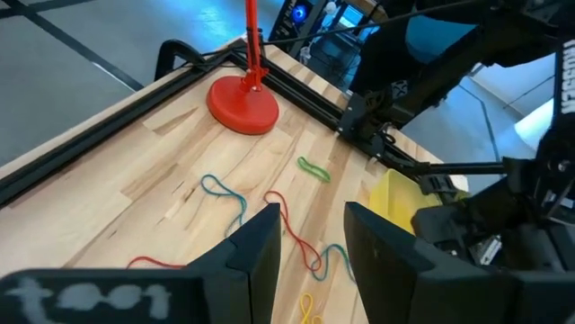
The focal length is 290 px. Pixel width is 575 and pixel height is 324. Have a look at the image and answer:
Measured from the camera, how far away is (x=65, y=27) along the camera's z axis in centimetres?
167.5

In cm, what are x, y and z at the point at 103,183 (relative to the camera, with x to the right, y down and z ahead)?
(-25.1, 2.5, 39.0)

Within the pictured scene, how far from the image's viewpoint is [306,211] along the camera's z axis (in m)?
0.517

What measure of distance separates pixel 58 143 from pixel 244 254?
440mm

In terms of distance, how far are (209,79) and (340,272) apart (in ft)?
1.508

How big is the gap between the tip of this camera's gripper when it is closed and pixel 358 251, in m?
0.023

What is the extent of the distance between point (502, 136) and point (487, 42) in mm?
4242

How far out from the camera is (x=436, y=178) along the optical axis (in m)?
0.460

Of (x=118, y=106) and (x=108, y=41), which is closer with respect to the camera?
(x=118, y=106)

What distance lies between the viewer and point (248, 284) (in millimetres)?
54

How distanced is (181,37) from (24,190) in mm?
2063

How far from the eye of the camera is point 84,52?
1625mm

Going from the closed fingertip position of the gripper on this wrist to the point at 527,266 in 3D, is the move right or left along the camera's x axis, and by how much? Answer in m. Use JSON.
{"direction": "right", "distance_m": 0.235}

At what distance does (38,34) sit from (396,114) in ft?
6.376

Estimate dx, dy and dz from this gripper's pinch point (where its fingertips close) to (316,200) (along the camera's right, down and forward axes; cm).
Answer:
(4.1, 4.7, 43.5)

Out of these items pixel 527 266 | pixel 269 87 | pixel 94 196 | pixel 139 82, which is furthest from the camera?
pixel 139 82

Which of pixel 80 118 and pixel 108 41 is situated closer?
pixel 80 118

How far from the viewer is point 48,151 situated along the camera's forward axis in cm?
37.3

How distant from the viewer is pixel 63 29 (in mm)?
1663

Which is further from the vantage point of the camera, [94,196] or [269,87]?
[269,87]

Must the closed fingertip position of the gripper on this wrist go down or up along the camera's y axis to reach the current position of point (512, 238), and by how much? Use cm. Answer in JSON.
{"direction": "down", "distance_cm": 6.1}

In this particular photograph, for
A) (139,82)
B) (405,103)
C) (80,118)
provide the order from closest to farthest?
1. (405,103)
2. (80,118)
3. (139,82)

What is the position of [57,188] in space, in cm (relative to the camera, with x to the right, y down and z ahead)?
(-29.1, 3.0, 36.1)

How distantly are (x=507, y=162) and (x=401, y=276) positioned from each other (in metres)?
0.375

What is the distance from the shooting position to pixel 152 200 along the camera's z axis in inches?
15.98

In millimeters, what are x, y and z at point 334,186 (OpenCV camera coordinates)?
(91, 44, 589)

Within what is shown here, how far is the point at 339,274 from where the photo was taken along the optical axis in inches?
18.33
